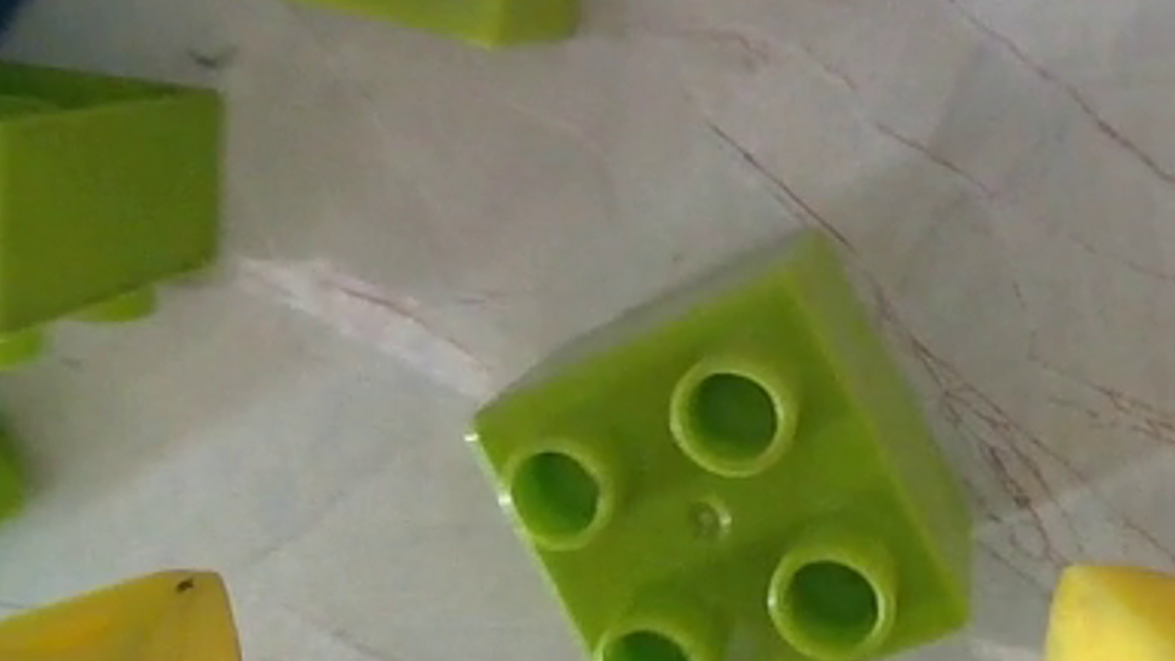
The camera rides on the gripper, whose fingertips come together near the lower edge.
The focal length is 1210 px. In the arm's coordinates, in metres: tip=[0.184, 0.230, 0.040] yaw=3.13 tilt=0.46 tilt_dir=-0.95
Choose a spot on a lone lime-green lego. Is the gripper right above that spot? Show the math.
Lone lime-green lego: pixel (726, 481)
Where the gripper would land: (648, 614)
Error right in the image ≈ 0.006 m
Error up in the image ≈ 0.010 m
Image right, in the arm's axes = (cos(yaw), sin(yaw)) = (cos(3.13), sin(3.13)) = (-1.000, 0.012)
Image up, in the arm's axes = (-sin(yaw), cos(yaw)) = (-0.012, -1.000)
Move = error right * image right + error up * image up = 0.006 * (-1.000, 0.012) + 0.010 * (-0.012, -1.000) = (-0.006, -0.010) m
New position = tip + move = (0.184, 0.230) + (-0.006, -0.010) = (0.178, 0.220) m
Distance to move = sqrt((-0.006)^2 + (-0.010)^2) = 0.012 m
Lined up (within 0.02 m)? 0.012 < 0.02, so yes
